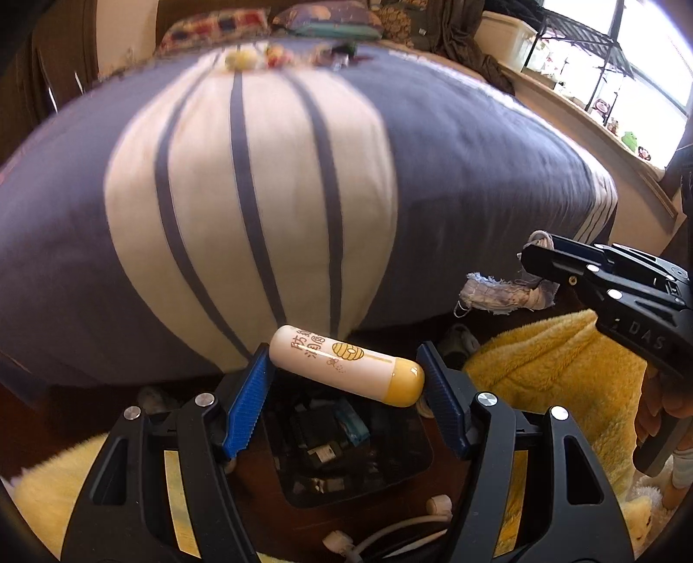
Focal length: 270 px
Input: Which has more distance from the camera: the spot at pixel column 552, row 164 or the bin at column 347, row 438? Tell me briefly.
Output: The bin at column 347, row 438, it's more distant.
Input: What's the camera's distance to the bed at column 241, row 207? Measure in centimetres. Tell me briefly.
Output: The camera is 15 cm from the bed at column 241, row 207.
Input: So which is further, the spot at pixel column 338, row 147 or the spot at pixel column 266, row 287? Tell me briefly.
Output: I think the spot at pixel column 266, row 287.
